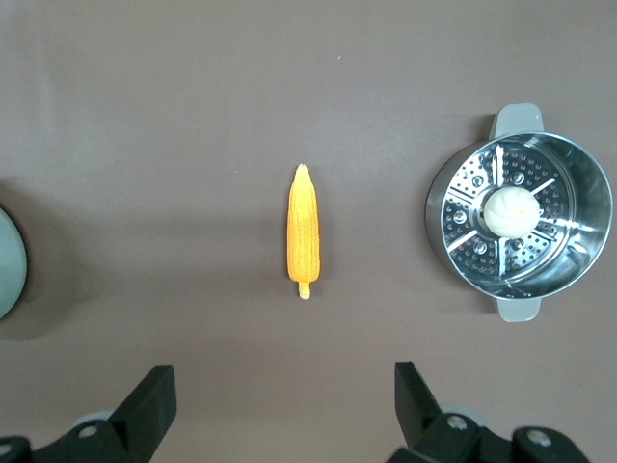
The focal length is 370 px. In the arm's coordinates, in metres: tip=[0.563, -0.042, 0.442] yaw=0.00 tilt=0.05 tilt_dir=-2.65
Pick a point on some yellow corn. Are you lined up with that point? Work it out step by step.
Yellow corn: pixel (303, 222)
Spot straight below the gripper: (312, 235)
Gap right in the image: about -0.014 m
Gap up in the image: about 0.021 m
Image right, in the arm's axes = (cos(yaw), sin(yaw)) = (cos(0.00), sin(0.00)) = (1.000, 0.000)
Image up, in the arm's axes = (-sin(yaw), cos(yaw)) = (0.000, 1.000)
Move = gap right * image right + gap up * image up = -0.014 * (1.000, 0.000) + 0.021 * (0.000, 1.000) = (-0.014, 0.021) m
Goal = tip + move = (0.563, -0.042) + (-0.014, 0.021) = (0.549, -0.021) m
Distance to move = sqrt((-0.014)^2 + 0.021^2) = 0.025 m
Lined up (within 0.02 m)? 0.025 >= 0.02, so no
